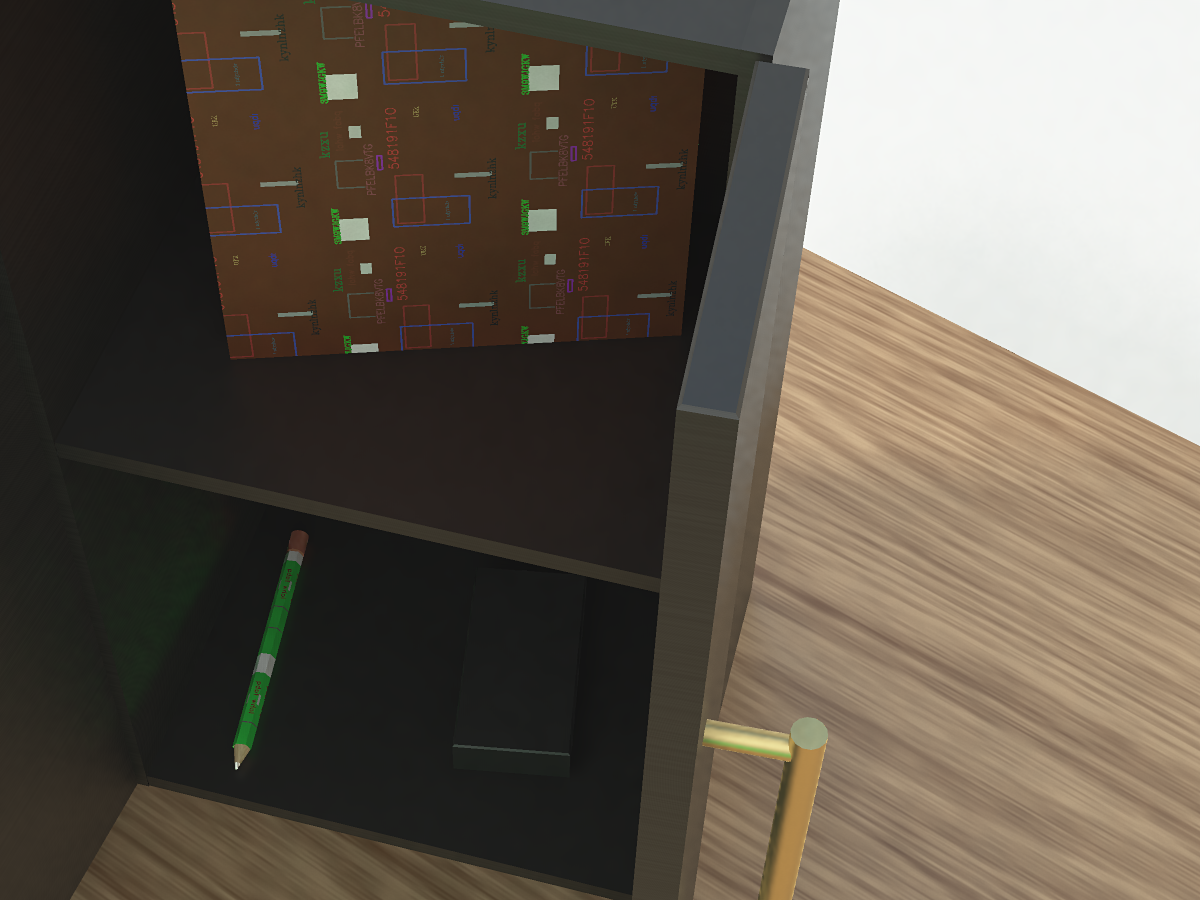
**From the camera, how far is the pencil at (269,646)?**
Approximately 97.5 centimeters

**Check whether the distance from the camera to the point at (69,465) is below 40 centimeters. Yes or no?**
No

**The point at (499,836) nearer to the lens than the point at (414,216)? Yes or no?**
No

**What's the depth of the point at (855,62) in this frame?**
Approximately 230.4 centimeters

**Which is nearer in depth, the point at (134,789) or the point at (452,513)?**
The point at (452,513)

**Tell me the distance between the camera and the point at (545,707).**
Approximately 94.5 centimeters

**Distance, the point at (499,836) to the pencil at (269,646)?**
Approximately 14.3 centimeters

